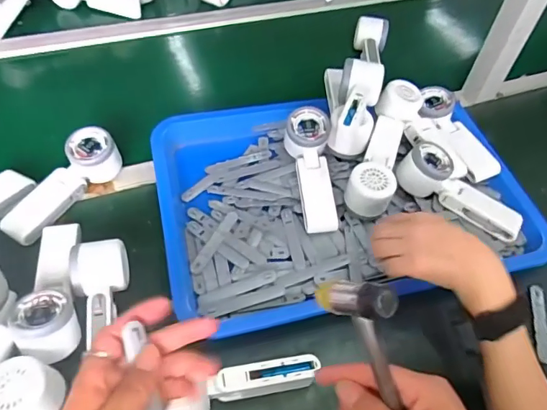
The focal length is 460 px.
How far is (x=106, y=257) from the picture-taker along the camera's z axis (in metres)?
0.497

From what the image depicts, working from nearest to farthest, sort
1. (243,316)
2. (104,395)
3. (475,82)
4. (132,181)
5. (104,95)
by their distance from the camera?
(104,395)
(243,316)
(132,181)
(475,82)
(104,95)

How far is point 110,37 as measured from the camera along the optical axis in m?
0.856

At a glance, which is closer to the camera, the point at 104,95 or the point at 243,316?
the point at 243,316

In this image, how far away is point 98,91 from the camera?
1031 millimetres

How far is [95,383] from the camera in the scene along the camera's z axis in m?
0.288

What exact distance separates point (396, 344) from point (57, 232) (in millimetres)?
413

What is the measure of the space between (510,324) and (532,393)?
6.1cm

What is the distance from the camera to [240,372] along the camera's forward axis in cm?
44.0

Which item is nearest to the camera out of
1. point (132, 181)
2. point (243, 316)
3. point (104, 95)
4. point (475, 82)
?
point (243, 316)

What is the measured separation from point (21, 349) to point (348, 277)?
0.352 m

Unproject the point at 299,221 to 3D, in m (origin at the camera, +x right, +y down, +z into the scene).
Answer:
(0.033, 0.022, 0.589)

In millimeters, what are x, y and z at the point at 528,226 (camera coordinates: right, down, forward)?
(332, 28, 589)

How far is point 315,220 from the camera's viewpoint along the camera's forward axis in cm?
56.7

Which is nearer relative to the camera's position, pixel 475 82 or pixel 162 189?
pixel 162 189

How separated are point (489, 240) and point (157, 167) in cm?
43.7

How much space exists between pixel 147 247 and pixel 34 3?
0.610 meters

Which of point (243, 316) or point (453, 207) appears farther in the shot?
point (453, 207)

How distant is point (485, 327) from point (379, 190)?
199 mm

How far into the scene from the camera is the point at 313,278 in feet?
1.729

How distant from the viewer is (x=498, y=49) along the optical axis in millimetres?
712

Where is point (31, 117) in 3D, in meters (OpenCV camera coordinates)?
(-0.504, -0.182, 0.950)

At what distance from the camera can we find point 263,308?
1.692 feet
